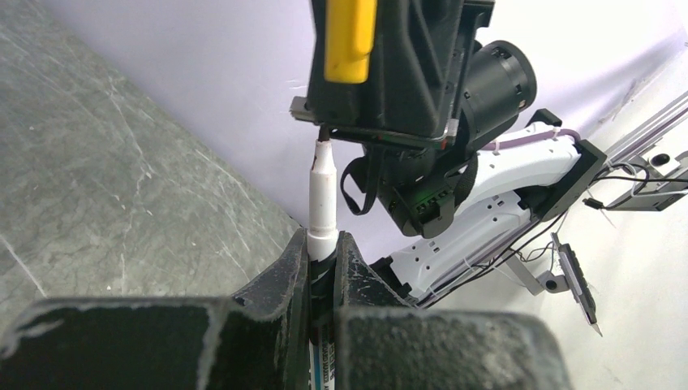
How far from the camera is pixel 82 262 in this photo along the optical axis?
1.087 feet

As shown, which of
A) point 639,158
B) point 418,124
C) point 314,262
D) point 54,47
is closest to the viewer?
point 314,262

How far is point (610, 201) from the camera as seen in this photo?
2.299ft

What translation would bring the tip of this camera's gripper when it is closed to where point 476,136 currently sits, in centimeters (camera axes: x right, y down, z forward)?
(10.1, -6.1, 9.9)

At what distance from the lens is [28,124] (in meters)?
0.395

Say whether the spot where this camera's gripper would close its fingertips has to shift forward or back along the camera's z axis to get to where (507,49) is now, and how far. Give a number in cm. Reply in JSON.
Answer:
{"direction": "forward", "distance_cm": 9.2}

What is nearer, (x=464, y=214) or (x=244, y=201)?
(x=464, y=214)

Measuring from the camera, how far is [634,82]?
761 millimetres

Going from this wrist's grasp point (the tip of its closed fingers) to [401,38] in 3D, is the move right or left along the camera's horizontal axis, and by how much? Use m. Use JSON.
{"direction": "right", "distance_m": 0.023}

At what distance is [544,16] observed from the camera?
2.246 feet

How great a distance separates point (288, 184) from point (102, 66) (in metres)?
0.393

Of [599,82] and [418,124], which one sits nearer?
[418,124]

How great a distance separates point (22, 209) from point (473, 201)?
0.429 m

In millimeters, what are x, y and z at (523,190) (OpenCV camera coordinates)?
(233, -9, 449)

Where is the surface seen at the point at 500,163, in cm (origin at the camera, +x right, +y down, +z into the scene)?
(15.2, -3.2, 33.8)

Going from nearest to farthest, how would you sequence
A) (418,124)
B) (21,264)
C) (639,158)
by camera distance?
(418,124)
(21,264)
(639,158)

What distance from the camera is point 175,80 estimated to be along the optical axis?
2.253ft

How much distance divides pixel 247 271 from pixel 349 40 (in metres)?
0.468

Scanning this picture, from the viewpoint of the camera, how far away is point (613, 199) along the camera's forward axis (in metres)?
0.700

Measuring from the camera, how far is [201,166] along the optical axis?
2.008 feet

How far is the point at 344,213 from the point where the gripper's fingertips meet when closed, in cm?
65.7

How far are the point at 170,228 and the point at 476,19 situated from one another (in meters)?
0.419

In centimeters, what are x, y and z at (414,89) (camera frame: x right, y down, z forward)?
(2.4, -3.7, 12.0)

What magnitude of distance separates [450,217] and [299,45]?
1.654 feet

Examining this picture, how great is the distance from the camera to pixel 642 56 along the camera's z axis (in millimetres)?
740

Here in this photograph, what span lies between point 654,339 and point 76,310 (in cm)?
173.0

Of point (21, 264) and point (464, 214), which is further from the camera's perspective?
point (464, 214)
